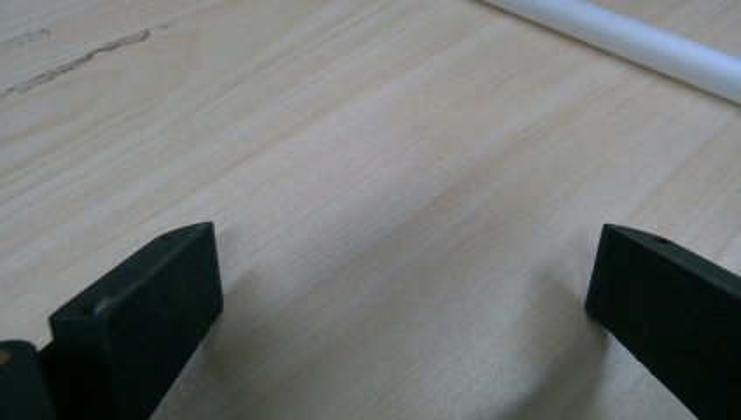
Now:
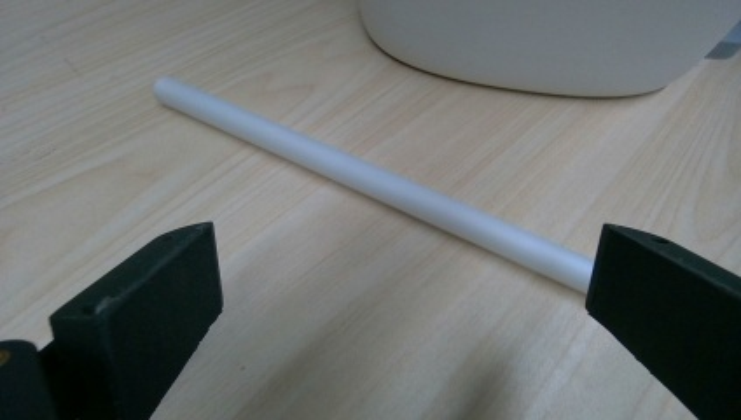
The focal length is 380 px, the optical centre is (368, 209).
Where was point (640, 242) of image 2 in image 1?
on the gripper
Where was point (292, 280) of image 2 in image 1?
[478, 94]
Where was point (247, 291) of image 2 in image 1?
[433, 99]
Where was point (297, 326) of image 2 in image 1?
[489, 132]
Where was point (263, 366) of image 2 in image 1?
[458, 161]
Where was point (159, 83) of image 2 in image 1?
out of view
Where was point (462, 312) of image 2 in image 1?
[659, 136]
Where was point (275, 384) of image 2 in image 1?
[473, 176]
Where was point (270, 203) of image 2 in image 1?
[444, 30]
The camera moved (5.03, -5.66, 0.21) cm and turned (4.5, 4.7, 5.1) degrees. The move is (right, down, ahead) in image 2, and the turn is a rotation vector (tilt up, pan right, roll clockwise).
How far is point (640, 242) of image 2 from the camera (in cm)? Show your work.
Same point in image 1: it moves with the camera, so can't triangulate
Depth ~ 7.3 cm
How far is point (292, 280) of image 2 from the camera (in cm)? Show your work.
Same point in image 1: (478, 94)
Lens distortion: small
Corrected for the turn = (478, 94) rotated by (-4.5, -4.7, -5.1) degrees = (434, 120)
Disparity in y = 120 - 280 = -160 px
Pixels from centre = 120 - 209 = -89 px
Depth = (focal length * move down - pixels from centre * move ahead) / disparity = (380 * (-5.66) - (-89) * 0.21) / (-160) = (-2150.8 - (-18.69)) / (-160) = -2132.11 / (-160) = 13.3 cm
